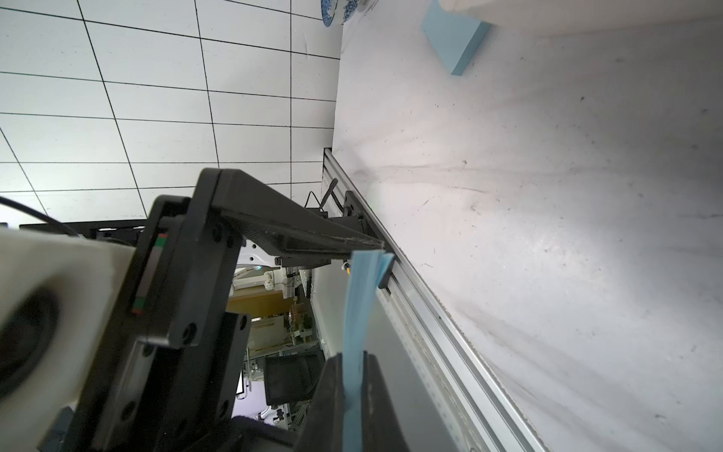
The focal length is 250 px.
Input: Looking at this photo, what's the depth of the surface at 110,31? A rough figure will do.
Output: 45 cm
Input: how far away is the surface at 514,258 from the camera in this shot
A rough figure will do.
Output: 20 cm
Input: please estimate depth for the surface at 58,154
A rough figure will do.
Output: 51 cm
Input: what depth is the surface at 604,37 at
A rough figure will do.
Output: 14 cm
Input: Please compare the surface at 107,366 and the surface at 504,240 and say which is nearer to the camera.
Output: the surface at 107,366
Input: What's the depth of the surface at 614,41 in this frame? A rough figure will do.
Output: 14 cm
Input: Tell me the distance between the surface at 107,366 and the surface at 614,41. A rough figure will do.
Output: 26 cm
